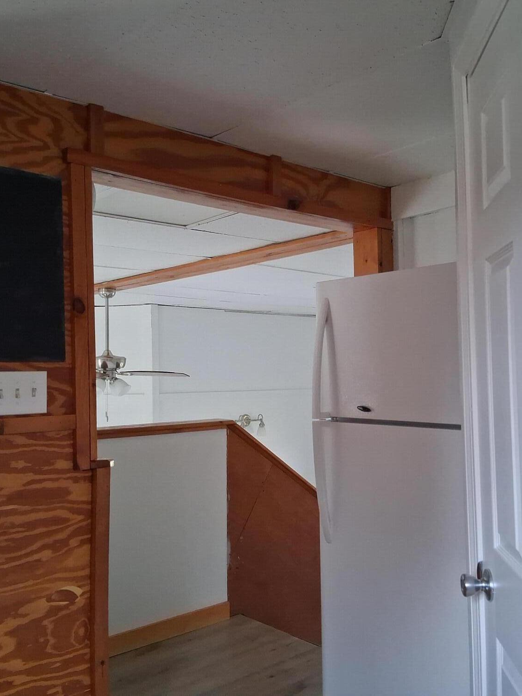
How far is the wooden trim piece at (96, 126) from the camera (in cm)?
212.4
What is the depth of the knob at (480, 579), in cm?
146.9
